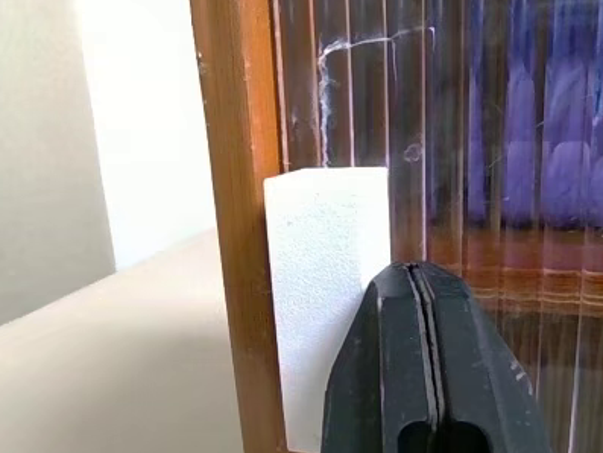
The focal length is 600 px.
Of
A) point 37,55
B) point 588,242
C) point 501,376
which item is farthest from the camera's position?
point 37,55

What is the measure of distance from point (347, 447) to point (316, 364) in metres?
0.038

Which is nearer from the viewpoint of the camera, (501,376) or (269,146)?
(501,376)

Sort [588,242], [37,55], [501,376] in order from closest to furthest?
[501,376]
[588,242]
[37,55]

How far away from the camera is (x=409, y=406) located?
68mm

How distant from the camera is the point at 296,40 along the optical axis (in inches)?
4.85

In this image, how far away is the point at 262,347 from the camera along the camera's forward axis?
4.90 inches

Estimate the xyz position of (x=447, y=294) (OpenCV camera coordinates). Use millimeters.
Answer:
(22, 10, 89)

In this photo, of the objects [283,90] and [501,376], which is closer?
[501,376]

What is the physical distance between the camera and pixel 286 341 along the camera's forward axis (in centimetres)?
10.7

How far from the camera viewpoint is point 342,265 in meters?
0.102

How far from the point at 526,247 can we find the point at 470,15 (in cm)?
4.6

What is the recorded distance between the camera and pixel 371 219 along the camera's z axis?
10.4cm

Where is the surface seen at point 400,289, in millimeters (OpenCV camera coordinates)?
(15, 10, 91)

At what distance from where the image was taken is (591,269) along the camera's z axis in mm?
115

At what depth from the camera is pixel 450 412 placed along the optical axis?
0.066m

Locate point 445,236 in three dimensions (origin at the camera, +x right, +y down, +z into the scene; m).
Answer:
(0.030, 0.002, 0.122)

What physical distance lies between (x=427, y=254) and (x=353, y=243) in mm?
29

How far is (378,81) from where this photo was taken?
4.70 inches

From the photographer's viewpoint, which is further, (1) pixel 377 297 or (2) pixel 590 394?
(2) pixel 590 394

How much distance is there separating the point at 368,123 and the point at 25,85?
0.613 meters

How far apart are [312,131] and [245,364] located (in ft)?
0.167

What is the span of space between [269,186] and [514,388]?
0.180 ft
